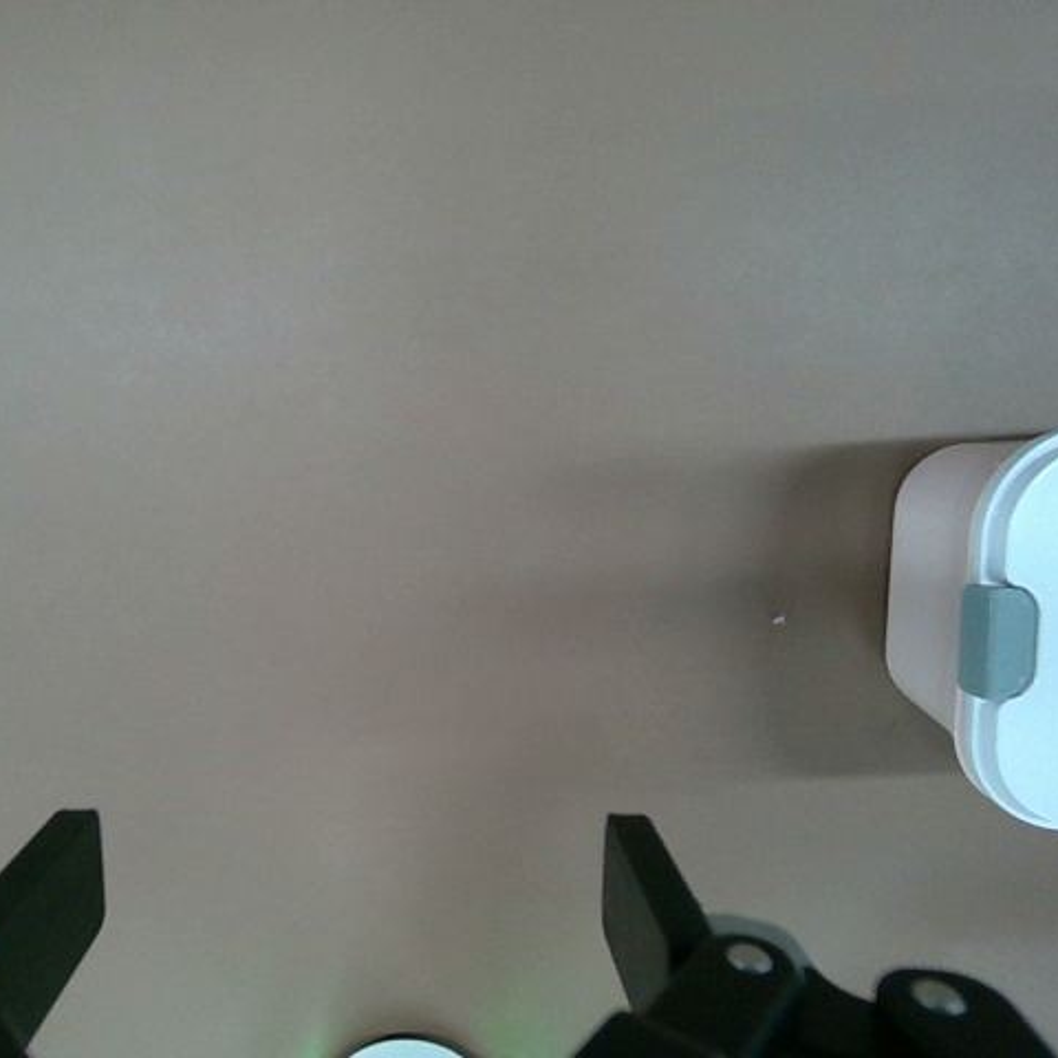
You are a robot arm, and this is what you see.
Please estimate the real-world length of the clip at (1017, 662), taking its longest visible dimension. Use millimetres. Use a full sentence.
The estimate for the length of the clip at (1017, 662) is 68 millimetres.

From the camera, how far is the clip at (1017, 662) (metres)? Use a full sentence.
Looking through the camera, the clip at (1017, 662) is about 0.481 metres away.

